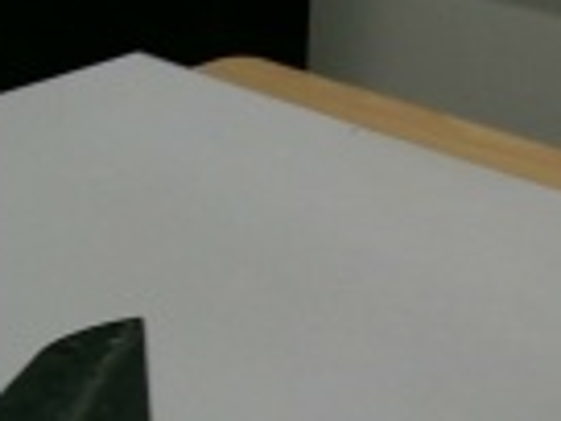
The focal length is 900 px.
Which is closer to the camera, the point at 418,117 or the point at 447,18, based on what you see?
the point at 418,117

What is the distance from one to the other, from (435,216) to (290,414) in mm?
162

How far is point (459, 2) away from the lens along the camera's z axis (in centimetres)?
163.1

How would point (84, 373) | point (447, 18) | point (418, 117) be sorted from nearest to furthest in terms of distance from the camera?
point (84, 373) < point (418, 117) < point (447, 18)

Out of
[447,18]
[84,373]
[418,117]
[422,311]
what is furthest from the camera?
[447,18]

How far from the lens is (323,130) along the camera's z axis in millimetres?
529

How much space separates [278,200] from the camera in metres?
0.450

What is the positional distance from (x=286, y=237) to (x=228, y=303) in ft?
0.199

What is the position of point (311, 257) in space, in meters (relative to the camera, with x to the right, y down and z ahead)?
(0.015, 0.022, 0.397)

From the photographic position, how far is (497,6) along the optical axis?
62.30 inches

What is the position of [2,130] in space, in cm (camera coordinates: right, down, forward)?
(-15.6, -4.4, 53.0)

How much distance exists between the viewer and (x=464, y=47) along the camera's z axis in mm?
1656

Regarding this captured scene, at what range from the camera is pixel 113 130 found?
53.0cm

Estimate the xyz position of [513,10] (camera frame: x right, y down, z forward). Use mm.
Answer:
(405, -341, 1566)

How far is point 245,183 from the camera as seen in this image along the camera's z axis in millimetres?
466

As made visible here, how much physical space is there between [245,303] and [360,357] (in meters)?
0.058

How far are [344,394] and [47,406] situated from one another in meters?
0.239

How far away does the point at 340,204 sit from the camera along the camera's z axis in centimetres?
44.3

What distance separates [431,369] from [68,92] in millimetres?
347

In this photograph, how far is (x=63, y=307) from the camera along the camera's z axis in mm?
365

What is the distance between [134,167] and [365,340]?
194 mm
